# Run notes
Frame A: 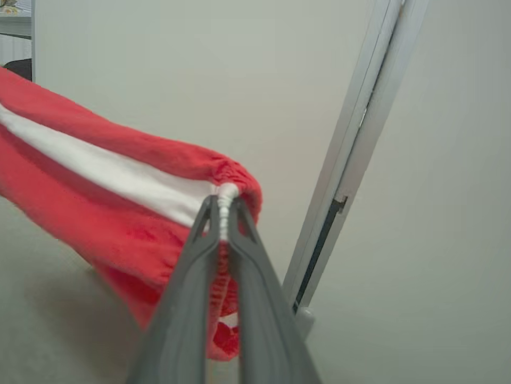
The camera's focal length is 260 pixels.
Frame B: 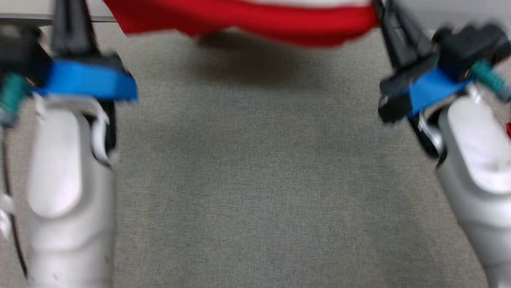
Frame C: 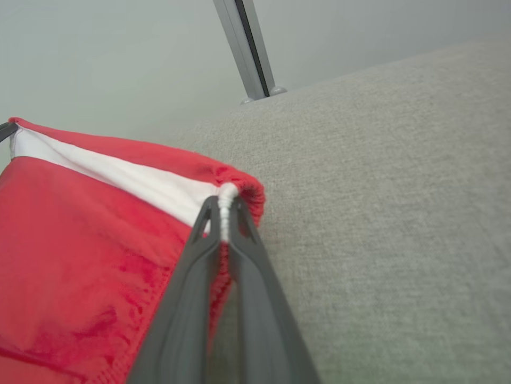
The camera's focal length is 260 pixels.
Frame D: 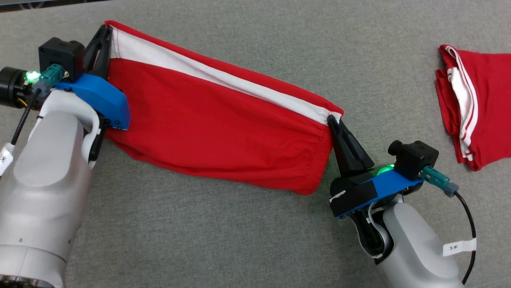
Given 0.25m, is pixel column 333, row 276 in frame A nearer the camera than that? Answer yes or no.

no

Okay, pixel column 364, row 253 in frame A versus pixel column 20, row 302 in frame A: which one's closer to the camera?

pixel column 20, row 302 in frame A

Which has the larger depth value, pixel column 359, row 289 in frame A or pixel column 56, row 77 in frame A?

pixel column 56, row 77 in frame A

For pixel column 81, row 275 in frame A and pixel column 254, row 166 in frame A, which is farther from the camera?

pixel column 254, row 166 in frame A

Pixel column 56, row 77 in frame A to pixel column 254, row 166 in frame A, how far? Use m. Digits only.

0.715

